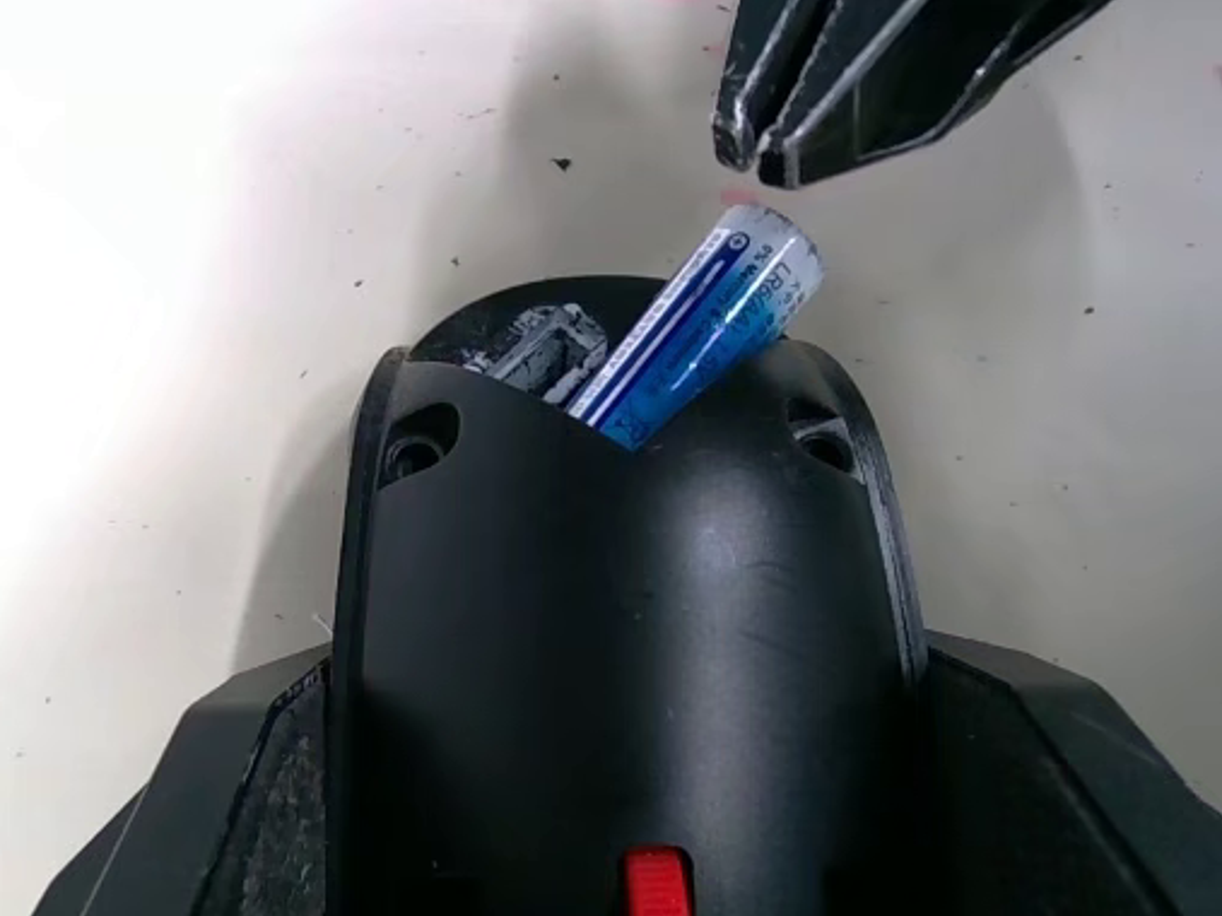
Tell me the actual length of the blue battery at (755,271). 2.9 centimeters.
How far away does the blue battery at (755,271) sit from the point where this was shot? 9.6 centimeters.
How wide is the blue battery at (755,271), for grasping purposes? 1.1 centimeters.
